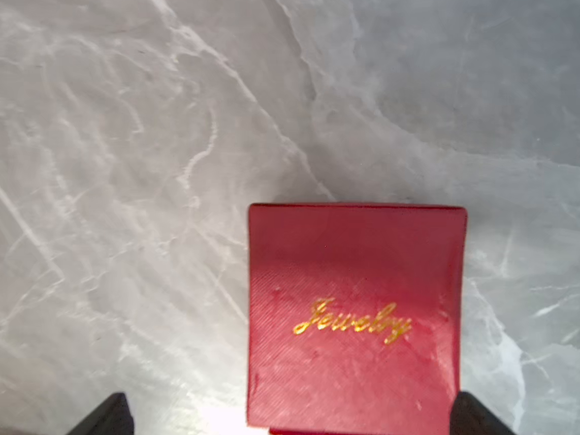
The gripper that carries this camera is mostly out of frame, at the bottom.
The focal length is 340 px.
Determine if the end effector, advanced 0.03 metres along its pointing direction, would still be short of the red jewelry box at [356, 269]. yes
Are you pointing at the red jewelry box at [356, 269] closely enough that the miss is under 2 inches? yes
